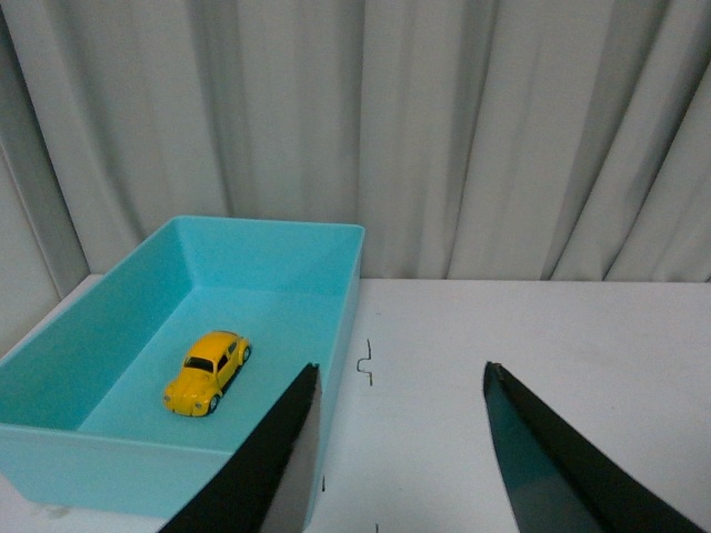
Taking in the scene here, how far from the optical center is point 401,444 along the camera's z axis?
39.1 centimetres

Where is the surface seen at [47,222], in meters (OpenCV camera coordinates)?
(-0.383, -0.063, 0.546)

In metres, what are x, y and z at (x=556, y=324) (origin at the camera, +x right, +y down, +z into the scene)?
(0.247, 0.064, 0.544)

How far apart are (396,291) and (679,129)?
379mm

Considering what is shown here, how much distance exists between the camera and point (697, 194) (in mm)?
533

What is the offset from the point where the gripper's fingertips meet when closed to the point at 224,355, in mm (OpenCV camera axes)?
(-135, 59, 327)

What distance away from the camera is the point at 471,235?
0.575 m

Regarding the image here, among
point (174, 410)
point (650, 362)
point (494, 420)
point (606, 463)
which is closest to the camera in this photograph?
point (606, 463)

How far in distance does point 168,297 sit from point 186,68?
10.22 inches

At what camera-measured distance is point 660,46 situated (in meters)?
0.444

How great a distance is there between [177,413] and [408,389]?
224 millimetres

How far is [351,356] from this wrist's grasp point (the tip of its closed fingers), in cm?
39.2

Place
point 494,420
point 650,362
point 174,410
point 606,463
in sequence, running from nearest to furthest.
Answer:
point 606,463
point 494,420
point 174,410
point 650,362

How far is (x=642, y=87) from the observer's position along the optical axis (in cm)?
46.7

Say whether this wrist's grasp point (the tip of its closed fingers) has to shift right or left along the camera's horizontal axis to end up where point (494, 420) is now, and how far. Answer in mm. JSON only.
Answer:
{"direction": "right", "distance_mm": 21}

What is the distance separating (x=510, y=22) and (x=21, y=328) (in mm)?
639

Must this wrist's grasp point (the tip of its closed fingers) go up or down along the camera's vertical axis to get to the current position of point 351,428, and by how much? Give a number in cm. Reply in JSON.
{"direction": "down", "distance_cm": 12.0}

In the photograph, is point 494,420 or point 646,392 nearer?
point 494,420

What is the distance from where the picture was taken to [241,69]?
47.4 centimetres

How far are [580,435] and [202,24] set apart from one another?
0.507 metres

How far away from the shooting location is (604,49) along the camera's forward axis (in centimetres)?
45.9

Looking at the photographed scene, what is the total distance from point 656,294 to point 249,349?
0.543 m

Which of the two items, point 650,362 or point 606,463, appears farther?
point 650,362

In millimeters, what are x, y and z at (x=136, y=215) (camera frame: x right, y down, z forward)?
(-290, -75, 584)

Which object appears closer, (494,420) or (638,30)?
(494,420)

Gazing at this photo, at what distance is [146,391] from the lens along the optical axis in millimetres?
437

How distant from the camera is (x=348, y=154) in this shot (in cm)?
52.1
